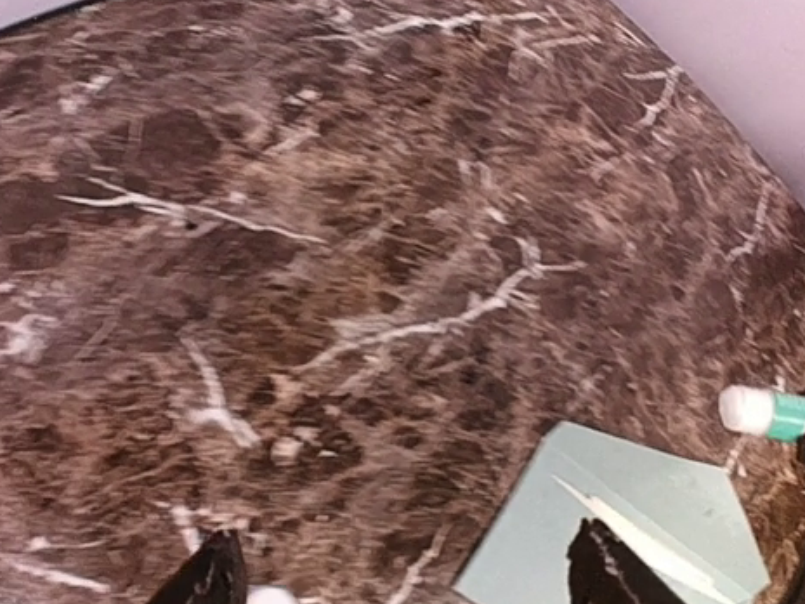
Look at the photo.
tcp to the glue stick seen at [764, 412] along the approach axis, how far 11.5 centimeters
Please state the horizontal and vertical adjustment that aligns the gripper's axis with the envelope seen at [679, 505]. 19.1 centimeters right, 22.3 centimeters down
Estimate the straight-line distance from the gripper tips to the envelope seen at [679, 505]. 34.7 centimeters
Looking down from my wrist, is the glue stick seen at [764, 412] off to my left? nope
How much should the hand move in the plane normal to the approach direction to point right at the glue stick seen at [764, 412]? 16.4 centimeters right, 7.7 centimeters down
